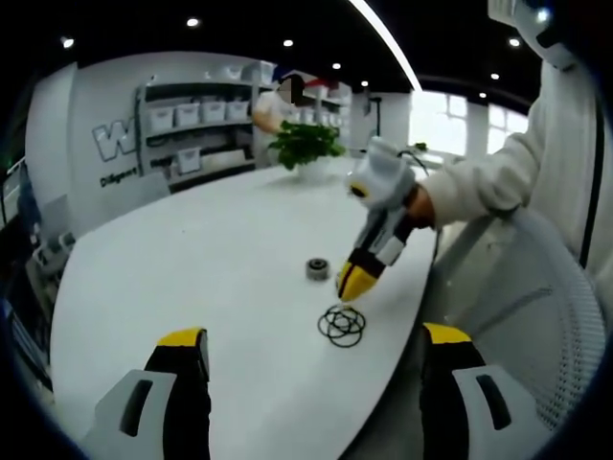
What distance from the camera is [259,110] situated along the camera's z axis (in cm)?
140.6

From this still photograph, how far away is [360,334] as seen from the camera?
0.23 m

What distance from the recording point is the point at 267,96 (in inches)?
54.35

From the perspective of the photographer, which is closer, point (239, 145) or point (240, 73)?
point (240, 73)

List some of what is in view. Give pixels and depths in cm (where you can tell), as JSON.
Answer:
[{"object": "potted plant", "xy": [306, 144], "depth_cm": 83.8}, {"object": "rings", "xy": [342, 325]}]

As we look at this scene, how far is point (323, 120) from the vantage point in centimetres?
353.3

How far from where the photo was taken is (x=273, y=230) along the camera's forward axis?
50.5 centimetres

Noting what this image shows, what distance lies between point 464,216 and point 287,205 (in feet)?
1.75

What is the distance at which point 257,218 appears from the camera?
575 millimetres

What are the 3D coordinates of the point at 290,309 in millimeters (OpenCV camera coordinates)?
(-29, 102, 279)

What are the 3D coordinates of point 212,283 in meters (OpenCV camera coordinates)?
(-0.173, 0.080, 0.323)

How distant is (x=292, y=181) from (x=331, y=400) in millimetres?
960

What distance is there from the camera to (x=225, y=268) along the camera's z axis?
1.191ft

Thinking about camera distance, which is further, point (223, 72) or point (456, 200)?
point (223, 72)

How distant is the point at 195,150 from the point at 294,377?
252.1 centimetres

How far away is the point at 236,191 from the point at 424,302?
2.801 ft

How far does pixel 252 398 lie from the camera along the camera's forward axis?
0.520 feet

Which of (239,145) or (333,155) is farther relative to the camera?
(239,145)
